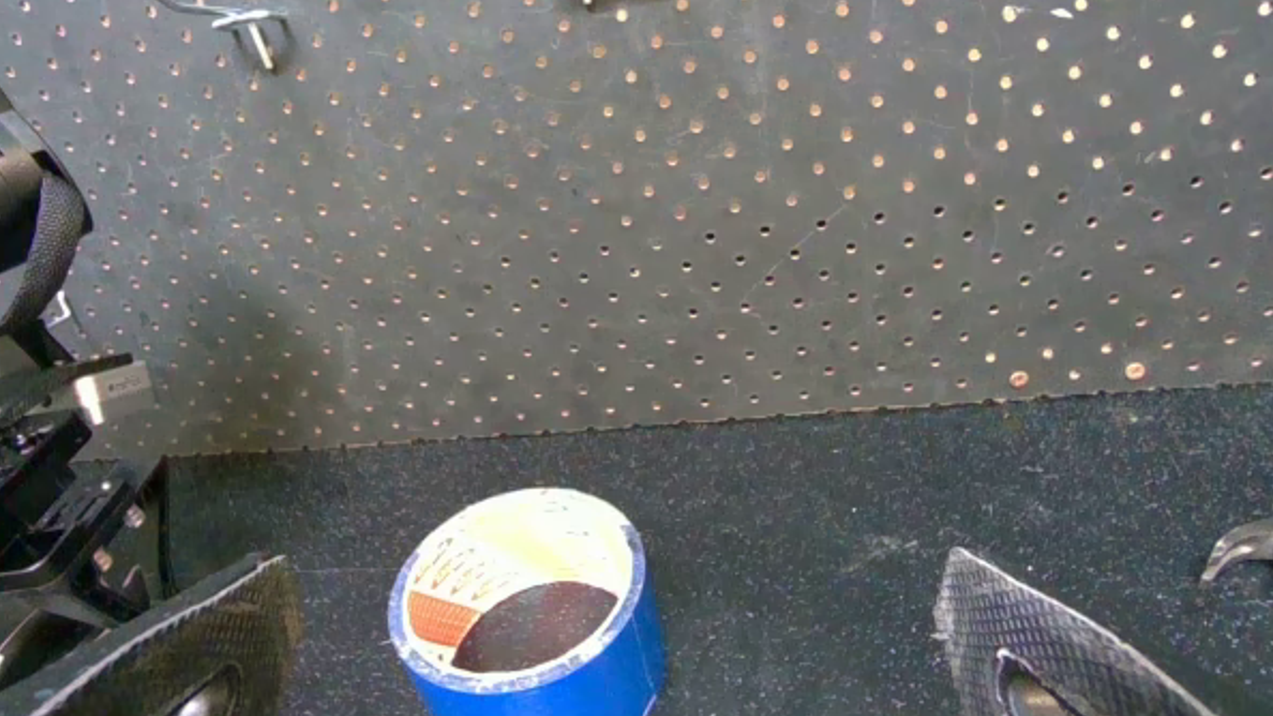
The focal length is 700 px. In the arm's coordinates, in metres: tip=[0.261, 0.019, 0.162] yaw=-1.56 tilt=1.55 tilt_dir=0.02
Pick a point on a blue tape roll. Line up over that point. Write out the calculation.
Blue tape roll: pixel (594, 687)
Going straight down, the gripper lands: below the picture
Gap right in the picture: about -0.029 m
Gap up in the picture: about 0.063 m
Picture right, in the arm's axes = (cos(yaw), sin(yaw)) = (cos(-1.56), sin(-1.56)) = (0.011, -1.000)
Picture up, in the arm's axes = (-sin(yaw), cos(yaw)) = (1.000, 0.011)
Move = gap right * picture right + gap up * picture up = -0.029 * (0.011, -1.000) + 0.063 * (1.000, 0.011) = (0.063, 0.030) m
New position = tip + move = (0.261, 0.019) + (0.063, 0.030) = (0.324, 0.049) m
Distance to move = sqrt(0.063^2 + 0.030^2) = 0.070 m
Lined up before moving (within 0.02 m)? 0.070 >= 0.02, so no
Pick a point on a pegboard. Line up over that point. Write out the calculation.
Pegboard: pixel (815, 183)
Going straight down, the gripper lands: below the picture
Gap right in the picture: about 0.079 m
Gap up in the picture: about 0.239 m
Picture right, in the arm's axes = (cos(yaw), sin(yaw)) = (cos(-1.56), sin(-1.56)) = (0.011, -1.000)
Picture up, in the arm's axes = (-sin(yaw), cos(yaw)) = (1.000, 0.011)
Move = gap right * picture right + gap up * picture up = 0.079 * (0.011, -1.000) + 0.239 * (1.000, 0.011) = (0.240, -0.076) m
New position = tip + move = (0.261, 0.019) + (0.240, -0.076) = (0.501, -0.057) m
Distance to move = sqrt(0.240^2 + (-0.076)^2) = 0.252 m
Lined up before moving (within 0.02 m)? 0.252 >= 0.02, so no
